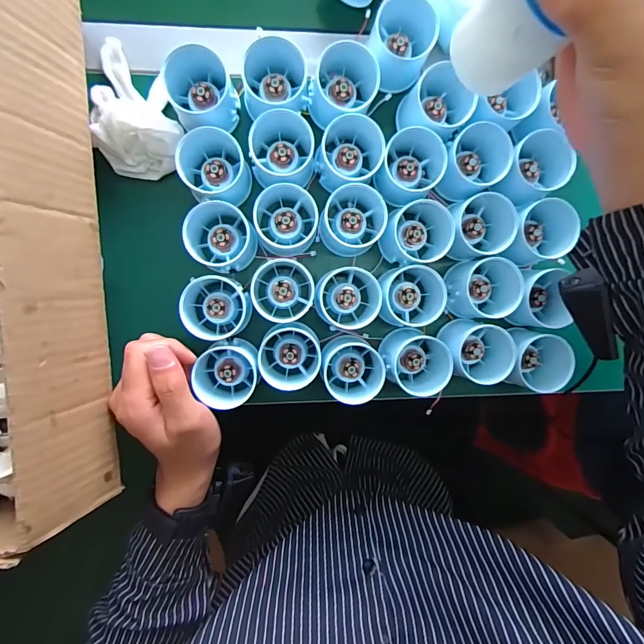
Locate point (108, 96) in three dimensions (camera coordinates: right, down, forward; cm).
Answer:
(-18.1, -19.1, 33.6)

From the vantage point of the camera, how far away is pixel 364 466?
56.2 centimetres

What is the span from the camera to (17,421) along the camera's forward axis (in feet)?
0.802

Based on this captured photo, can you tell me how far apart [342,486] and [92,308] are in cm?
38.4

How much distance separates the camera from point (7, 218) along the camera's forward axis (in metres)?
0.237

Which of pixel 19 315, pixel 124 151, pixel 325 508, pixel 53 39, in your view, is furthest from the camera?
pixel 325 508

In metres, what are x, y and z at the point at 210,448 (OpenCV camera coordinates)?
(-0.090, 0.103, 0.321)

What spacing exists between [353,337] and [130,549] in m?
0.284

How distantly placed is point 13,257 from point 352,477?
0.458 m

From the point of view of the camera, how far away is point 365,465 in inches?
22.17

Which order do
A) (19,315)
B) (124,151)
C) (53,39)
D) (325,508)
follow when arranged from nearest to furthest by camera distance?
(19,315) → (53,39) → (124,151) → (325,508)

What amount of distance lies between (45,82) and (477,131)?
33.6 centimetres

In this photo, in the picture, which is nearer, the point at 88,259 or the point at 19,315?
the point at 19,315

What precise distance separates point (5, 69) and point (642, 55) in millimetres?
347

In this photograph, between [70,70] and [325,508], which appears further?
[325,508]

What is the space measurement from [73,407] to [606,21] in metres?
0.375

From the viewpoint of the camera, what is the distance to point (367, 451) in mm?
585

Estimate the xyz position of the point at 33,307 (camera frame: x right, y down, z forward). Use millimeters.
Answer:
(-184, -9, 254)

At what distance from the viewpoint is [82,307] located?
0.953 feet

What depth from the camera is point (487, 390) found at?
383 millimetres

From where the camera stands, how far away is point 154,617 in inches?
13.73

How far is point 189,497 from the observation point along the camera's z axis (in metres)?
0.339

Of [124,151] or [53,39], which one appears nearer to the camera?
[53,39]
